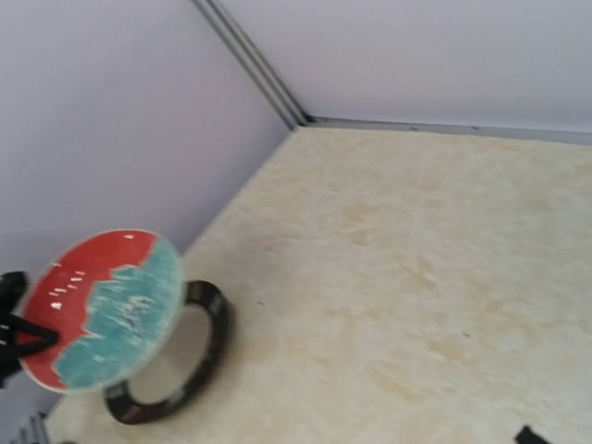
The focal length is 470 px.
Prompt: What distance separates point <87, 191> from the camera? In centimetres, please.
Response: Point <87, 191> sits about 73.9 centimeters away.

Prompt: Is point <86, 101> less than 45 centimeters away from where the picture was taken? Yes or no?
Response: No

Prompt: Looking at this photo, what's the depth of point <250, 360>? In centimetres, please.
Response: I'd estimate 54.0 centimeters.

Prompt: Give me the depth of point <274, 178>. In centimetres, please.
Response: Approximately 81.0 centimeters.

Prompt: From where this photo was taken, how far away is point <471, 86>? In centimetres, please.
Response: I'd say 56.9 centimeters.

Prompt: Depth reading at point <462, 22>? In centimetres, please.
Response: Point <462, 22> sits about 49.5 centimeters away.

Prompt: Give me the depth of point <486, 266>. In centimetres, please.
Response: The depth is 43.8 centimeters.

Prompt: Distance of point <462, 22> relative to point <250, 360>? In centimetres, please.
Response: About 46.1 centimeters apart.

